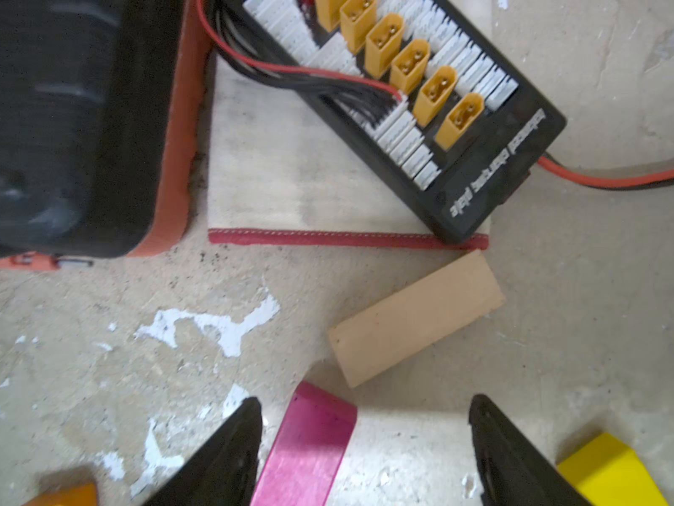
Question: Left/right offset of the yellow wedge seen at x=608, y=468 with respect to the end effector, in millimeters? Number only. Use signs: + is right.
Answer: +99

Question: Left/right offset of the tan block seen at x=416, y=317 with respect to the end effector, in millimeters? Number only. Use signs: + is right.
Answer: +23

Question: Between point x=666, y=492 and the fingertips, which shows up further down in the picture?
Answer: point x=666, y=492

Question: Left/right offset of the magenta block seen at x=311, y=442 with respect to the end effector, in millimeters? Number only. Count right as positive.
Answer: -21

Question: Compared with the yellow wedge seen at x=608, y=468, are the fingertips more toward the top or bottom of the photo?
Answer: top

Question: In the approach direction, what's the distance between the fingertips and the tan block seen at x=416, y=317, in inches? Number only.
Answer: 1.3

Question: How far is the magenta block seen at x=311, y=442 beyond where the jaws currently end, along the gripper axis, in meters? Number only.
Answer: 0.011

